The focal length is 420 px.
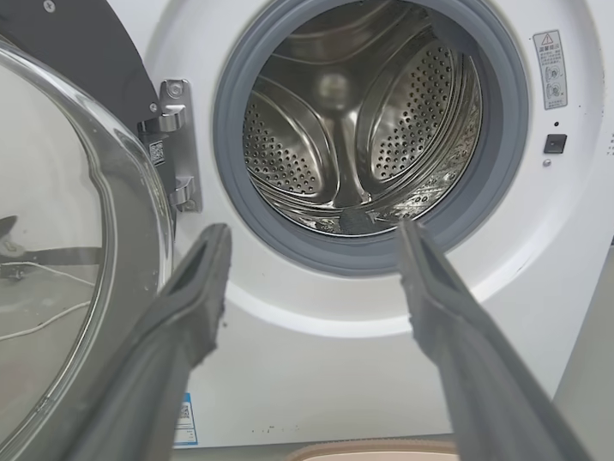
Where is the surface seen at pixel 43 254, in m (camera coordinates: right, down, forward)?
(-0.175, 0.016, 0.286)

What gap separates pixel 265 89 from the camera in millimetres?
772

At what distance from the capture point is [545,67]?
419 mm

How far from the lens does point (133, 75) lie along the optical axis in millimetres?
341

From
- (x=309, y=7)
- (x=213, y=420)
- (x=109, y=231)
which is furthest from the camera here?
(x=213, y=420)

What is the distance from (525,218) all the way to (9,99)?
1.672 ft

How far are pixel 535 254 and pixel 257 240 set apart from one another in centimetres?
33.6

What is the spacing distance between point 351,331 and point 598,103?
38.7 centimetres

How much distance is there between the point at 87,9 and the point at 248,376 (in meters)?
0.45

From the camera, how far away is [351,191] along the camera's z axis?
89.2 centimetres

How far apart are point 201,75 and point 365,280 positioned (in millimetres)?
302

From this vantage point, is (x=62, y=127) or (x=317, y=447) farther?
(x=317, y=447)

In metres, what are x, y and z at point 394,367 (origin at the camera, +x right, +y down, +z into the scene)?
(0.118, 0.186, 0.577)

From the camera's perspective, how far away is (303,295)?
1.760 feet

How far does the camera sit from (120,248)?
1.072 feet

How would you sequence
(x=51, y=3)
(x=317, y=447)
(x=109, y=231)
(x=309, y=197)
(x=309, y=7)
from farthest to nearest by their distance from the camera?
(x=309, y=197) → (x=317, y=447) → (x=309, y=7) → (x=109, y=231) → (x=51, y=3)

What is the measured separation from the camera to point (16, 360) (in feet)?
0.95

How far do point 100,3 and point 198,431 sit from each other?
55.3 cm

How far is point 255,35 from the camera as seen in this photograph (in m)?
0.40

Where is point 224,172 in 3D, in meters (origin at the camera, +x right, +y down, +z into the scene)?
(-0.090, -0.064, 0.461)

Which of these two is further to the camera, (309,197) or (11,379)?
(309,197)

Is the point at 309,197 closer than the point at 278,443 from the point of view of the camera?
No

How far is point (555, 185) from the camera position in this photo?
480 millimetres
